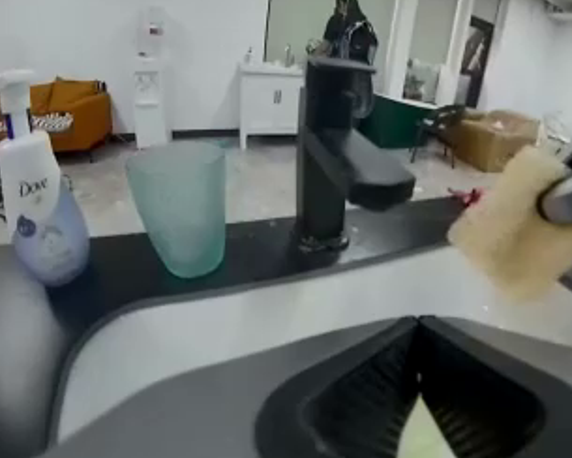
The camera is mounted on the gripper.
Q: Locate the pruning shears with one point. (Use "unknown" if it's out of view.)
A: unknown
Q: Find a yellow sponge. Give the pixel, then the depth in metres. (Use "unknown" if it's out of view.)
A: [509, 241], 0.14 m
